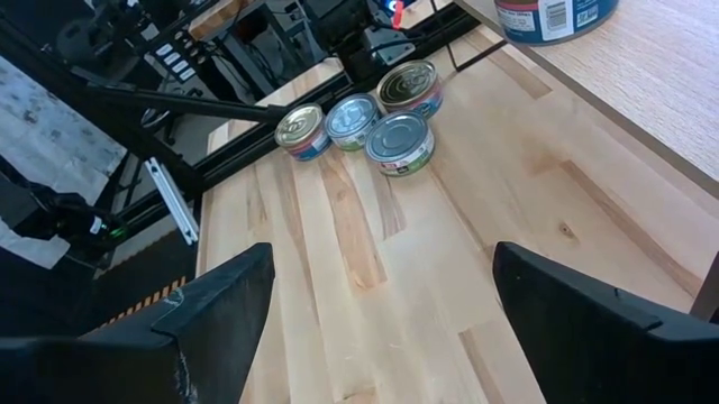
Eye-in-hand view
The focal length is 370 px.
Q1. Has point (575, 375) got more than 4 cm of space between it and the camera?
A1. Yep.

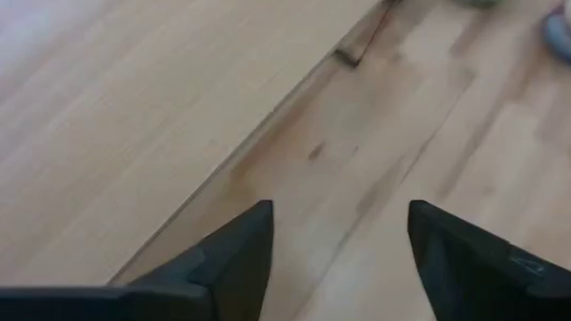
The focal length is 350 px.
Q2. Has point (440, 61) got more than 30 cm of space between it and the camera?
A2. Yep.

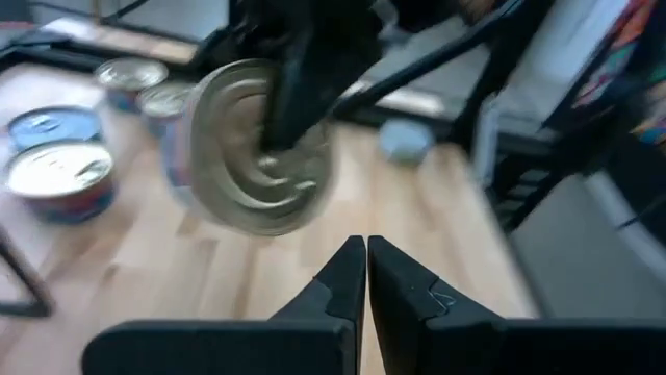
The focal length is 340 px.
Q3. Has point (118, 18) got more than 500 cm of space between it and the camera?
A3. Nope.

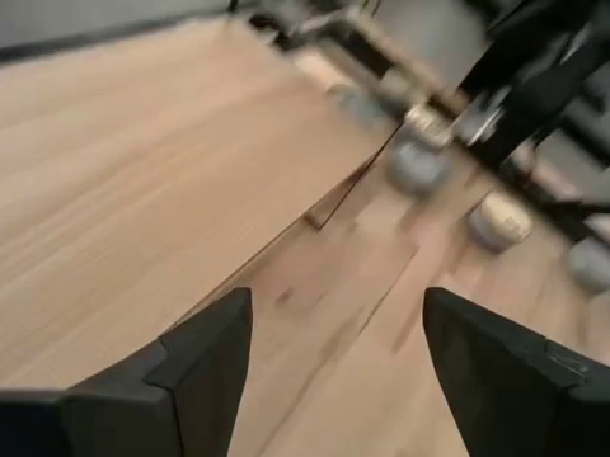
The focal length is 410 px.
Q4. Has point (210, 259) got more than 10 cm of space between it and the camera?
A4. Yep.

